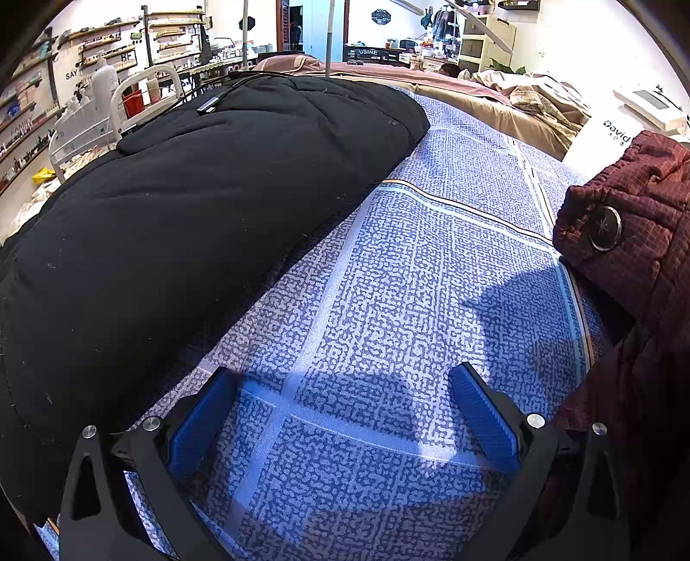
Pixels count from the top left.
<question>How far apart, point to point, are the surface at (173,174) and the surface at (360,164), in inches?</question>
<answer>That's roughly 4.3in.</answer>
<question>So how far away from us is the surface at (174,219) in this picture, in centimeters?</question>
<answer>It's about 9.3cm away.</answer>
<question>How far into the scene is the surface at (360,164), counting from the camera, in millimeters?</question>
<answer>150mm from the camera.</answer>
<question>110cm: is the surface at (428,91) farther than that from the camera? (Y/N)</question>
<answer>N</answer>
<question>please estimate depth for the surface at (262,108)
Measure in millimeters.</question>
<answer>Depth: 169mm.</answer>
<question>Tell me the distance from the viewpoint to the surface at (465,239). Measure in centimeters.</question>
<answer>Somewhere near 15.4cm.</answer>
